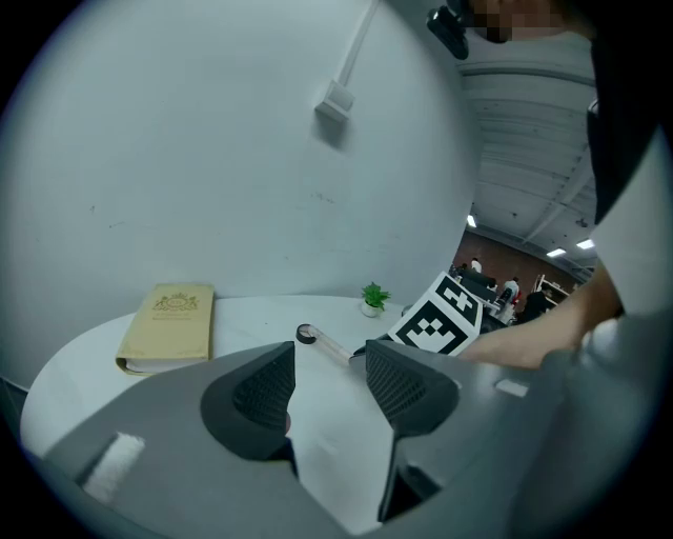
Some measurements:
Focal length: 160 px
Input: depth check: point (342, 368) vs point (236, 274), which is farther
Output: point (236, 274)
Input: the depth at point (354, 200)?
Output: 50.0 cm
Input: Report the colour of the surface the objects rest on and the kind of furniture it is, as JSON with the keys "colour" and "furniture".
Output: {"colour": "white", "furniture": "table"}
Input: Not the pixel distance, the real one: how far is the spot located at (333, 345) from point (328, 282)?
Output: 27.6 cm
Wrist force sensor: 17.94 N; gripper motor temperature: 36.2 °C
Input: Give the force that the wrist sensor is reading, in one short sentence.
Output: The wrist force sensor reads 17.94 N.
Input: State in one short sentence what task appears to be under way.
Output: Someone seems to be using grippers to handle a small item with a pale stem and a round dark-rimmed end on a table.
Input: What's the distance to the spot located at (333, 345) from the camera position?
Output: 33.0 cm
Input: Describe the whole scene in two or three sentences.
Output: A white table with a rounded edge stands against a plain pale wall, holding a yellowish book with a gold crest, a small potted green plant and a pale stick with a round dark-rimmed end. Dark gripper jaws fill the foreground, while a person's arm reaches in from the right beside a piece with black-and-white square markers. Beyond the wall, a large indoor space with ceiling lights and a few people is visible.
